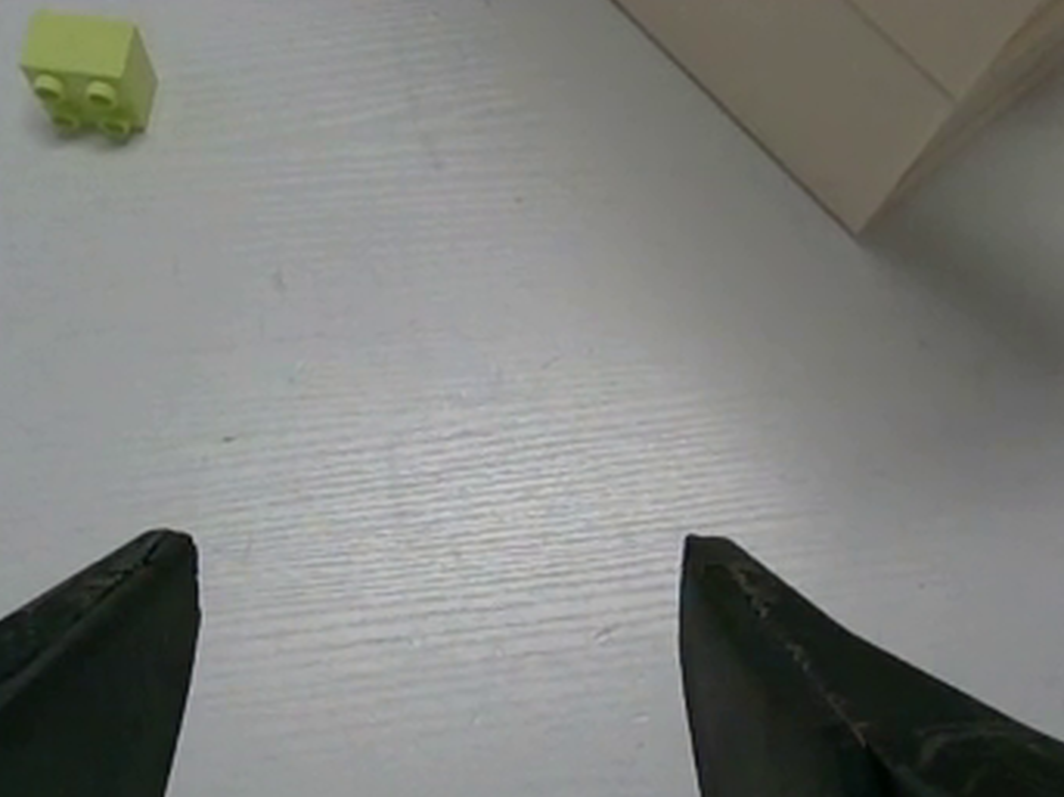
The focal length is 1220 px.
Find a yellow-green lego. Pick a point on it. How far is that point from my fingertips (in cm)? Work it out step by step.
Where the fingertips would meet: at (432, 561), depth ≈ 14.9 cm
Yellow-green lego: at (88, 72), depth ≈ 35.9 cm
Ahead = object depth − fingertip depth = 35.9 − 14.9 = 21.0 cm
Right of the fingertips ≈ -10.9 cm
Down from the fingertips ≈ -12.1 cm
Straight-line distance = √(ahead² + right² + down²) = √(21.0² + (-10.9)² + (-12.1)²) = 26.6 cm
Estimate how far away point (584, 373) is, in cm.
37.0
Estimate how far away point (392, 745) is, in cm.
33.8
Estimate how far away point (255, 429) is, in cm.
36.2
